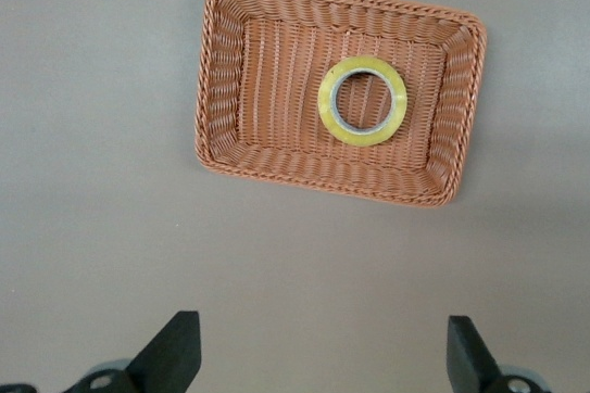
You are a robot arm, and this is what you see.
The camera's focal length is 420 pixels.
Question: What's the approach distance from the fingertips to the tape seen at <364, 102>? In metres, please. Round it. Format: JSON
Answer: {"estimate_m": 0.43}

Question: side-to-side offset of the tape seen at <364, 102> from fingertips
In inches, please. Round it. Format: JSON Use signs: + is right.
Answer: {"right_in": 1}

